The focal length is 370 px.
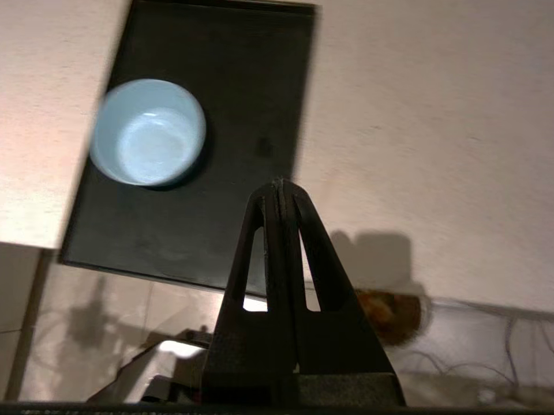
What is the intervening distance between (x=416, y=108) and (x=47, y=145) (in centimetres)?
45.7

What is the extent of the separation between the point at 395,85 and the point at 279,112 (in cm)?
14.6

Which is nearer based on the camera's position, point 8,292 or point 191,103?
point 191,103

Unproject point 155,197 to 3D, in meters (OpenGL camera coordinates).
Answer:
(-0.143, 0.011, -0.426)

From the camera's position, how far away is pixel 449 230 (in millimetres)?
419

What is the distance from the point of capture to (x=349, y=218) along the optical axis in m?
0.424

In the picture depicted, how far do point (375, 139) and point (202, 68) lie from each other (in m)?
0.232

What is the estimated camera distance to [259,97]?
0.457 m

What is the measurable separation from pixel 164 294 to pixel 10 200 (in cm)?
84.3

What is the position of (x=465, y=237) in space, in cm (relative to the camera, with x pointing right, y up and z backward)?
(20.2, -3.2, -41.7)

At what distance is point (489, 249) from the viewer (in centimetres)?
41.4

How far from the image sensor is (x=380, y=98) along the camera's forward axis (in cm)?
46.2

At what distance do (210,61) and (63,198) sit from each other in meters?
0.249

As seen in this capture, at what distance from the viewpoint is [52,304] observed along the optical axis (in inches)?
47.74

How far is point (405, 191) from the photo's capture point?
1.415 feet

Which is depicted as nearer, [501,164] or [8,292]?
[501,164]

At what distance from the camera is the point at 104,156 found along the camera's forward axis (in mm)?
412

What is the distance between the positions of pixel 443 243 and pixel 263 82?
28.1cm

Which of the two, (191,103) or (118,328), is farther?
(118,328)

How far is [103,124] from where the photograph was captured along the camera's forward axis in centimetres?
41.3

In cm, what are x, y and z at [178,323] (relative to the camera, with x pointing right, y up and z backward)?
(-32.0, -37.6, -117.6)
